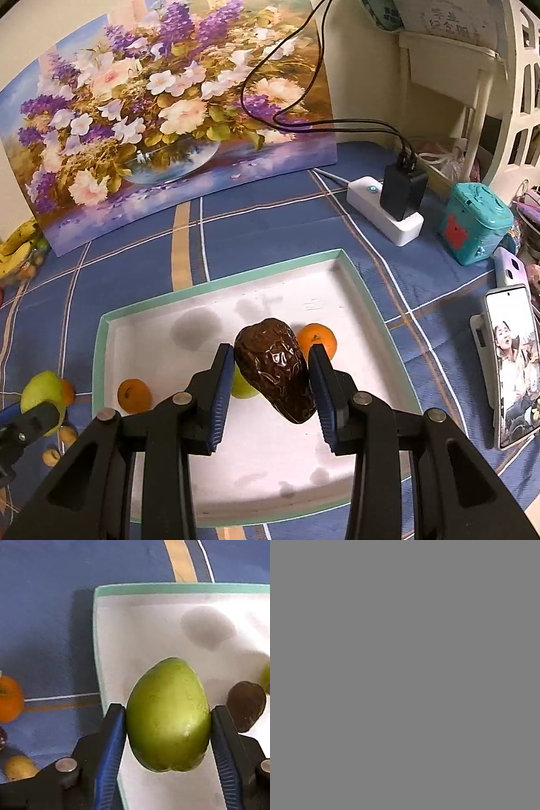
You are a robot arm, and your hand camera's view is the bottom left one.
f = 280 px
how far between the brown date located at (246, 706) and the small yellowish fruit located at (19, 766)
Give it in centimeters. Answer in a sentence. The distance separating the brown date located at (246, 706) and the small yellowish fruit located at (19, 766) is roughly 17.9 centimeters.
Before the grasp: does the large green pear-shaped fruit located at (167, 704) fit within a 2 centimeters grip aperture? no
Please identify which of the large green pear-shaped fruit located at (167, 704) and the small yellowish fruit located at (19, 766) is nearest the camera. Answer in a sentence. Between the small yellowish fruit located at (19, 766) and the large green pear-shaped fruit located at (167, 704), the nearer to the camera turns out to be the large green pear-shaped fruit.
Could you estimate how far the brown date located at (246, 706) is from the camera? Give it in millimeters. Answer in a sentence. The camera is separated from the brown date located at (246, 706) by 221 millimeters.
